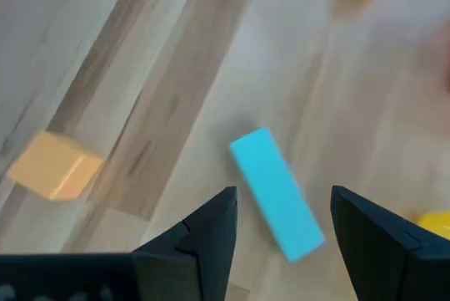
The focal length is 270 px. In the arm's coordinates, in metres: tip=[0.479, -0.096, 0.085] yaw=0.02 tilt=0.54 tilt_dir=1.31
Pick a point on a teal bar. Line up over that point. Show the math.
Teal bar: pixel (277, 194)
Going straight down, the gripper lands at: (259, 196)
Gap right in the image ≈ 0.012 m
Gap up in the image ≈ 0.001 m
Image right, in the arm's axes = (cos(yaw), sin(yaw)) = (cos(0.02), sin(0.02)) = (1.000, 0.020)
Image up, in the arm's axes = (-sin(yaw), cos(yaw)) = (-0.020, 1.000)
Move = gap right × image right + gap up × image up = 0.012 × (1.000, 0.020) + 0.001 × (-0.020, 1.000) = (0.012, 0.001) m
Target = tip + move = (0.479, -0.096) + (0.012, 0.001) = (0.491, -0.095) m
Length of the move = √(0.012² + 0.001²) = 0.012 m
Lined up to begin with (within 0.02 m)? 0.012 < 0.02, so yes
